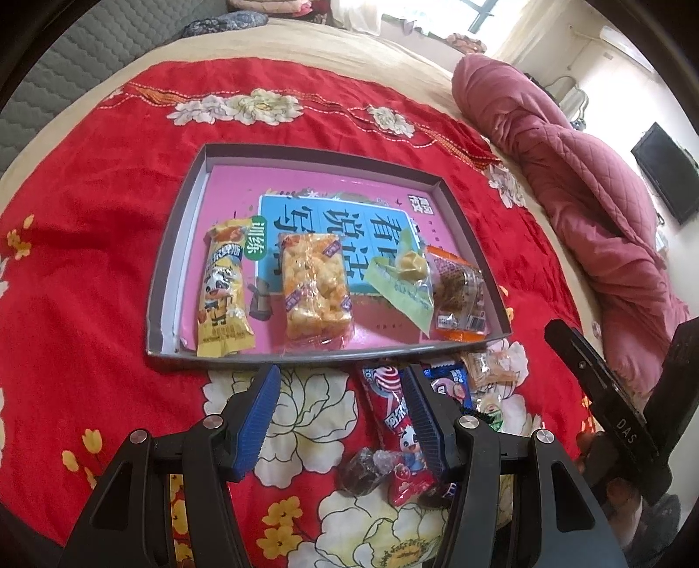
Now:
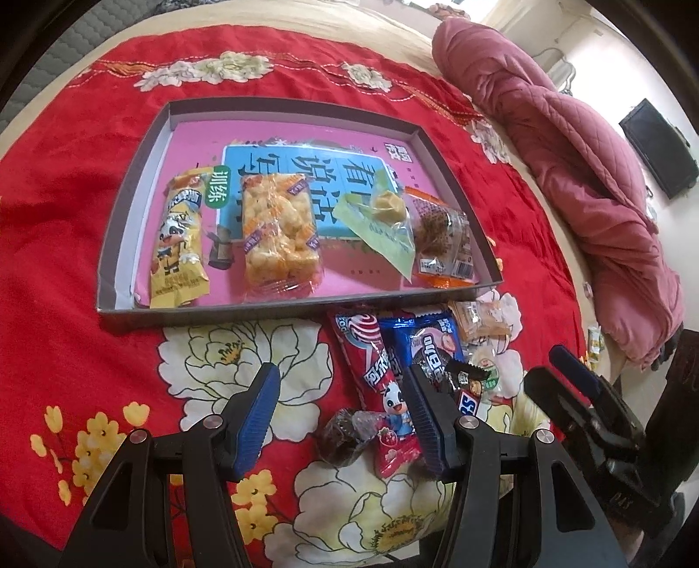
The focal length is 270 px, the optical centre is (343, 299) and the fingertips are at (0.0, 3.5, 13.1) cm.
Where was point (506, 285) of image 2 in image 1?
[515, 335]
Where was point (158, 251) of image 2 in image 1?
[205, 302]
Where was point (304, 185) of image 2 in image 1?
[337, 247]
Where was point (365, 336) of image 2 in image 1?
[387, 386]
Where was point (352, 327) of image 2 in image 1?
[377, 378]
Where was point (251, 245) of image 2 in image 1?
[292, 304]
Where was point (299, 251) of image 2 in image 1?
[334, 311]
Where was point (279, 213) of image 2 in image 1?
[316, 275]
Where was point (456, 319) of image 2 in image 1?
[467, 369]
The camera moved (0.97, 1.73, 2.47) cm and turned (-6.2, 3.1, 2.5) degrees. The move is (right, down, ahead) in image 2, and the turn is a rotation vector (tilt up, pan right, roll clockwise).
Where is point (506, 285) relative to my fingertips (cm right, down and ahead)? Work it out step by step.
Match in image 1: (515, 335)
Lens distortion: too large to triangulate
Depth: about 25.6 cm
Right of the camera: about 17.7 cm
Down from the camera: about -1.5 cm
Offset = (right, down, depth) - fingertips = (17.7, -1.5, 25.6) - (0.0, 3.5, 13.1) = (17.7, -5.0, 12.5) cm
Would the fingertips close on that exact spot? no
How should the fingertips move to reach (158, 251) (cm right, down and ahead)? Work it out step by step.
Match in image 1: (205, 302)
Lens distortion: too large to triangulate
Depth: about 13.0 cm
Right of the camera: about -10.9 cm
Down from the camera: about -2.8 cm
Offset = (right, down, depth) - fingertips = (-10.9, -2.8, 13.0) - (0.0, 3.5, 13.1) = (-10.9, -6.3, -0.1) cm
Would the fingertips close on that exact spot? no
